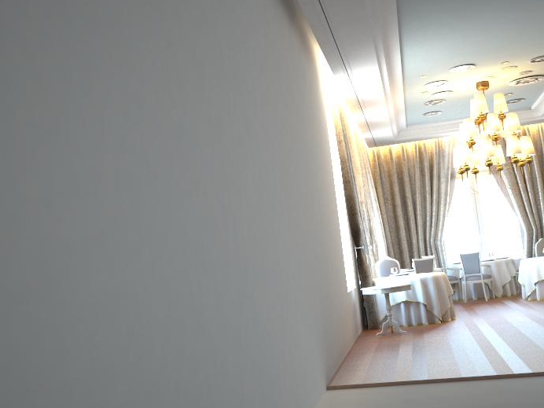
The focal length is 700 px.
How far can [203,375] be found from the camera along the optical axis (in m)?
3.42

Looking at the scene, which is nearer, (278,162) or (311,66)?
(278,162)

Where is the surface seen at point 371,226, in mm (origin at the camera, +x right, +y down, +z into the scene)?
(2119, 488, 15015)

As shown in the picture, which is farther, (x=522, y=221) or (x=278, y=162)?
(x=522, y=221)

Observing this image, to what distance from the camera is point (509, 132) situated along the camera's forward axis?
13109 millimetres

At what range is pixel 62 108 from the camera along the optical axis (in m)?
2.32

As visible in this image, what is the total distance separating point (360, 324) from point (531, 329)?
296 centimetres

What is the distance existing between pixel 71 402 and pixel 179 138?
1699 mm

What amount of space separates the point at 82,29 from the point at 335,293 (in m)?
6.98

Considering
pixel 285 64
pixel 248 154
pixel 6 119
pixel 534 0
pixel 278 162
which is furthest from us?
pixel 534 0

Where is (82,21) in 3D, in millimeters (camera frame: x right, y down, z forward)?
(-706, -678, 2562)

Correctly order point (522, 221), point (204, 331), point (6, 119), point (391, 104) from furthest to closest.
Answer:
point (522, 221), point (391, 104), point (204, 331), point (6, 119)

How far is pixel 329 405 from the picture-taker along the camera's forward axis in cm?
656

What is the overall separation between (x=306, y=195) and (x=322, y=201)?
1359 millimetres

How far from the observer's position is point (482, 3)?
9.01m

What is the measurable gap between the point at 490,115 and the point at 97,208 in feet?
37.3

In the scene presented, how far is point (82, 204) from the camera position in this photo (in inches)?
93.7

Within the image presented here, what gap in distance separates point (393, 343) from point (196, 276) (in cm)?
718

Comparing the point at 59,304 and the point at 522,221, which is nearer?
the point at 59,304

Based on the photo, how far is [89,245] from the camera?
2.39 metres

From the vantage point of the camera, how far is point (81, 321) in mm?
2260

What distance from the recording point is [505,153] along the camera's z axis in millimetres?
17843

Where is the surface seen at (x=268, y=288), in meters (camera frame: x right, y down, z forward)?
(-0.03, 0.62, 5.16)
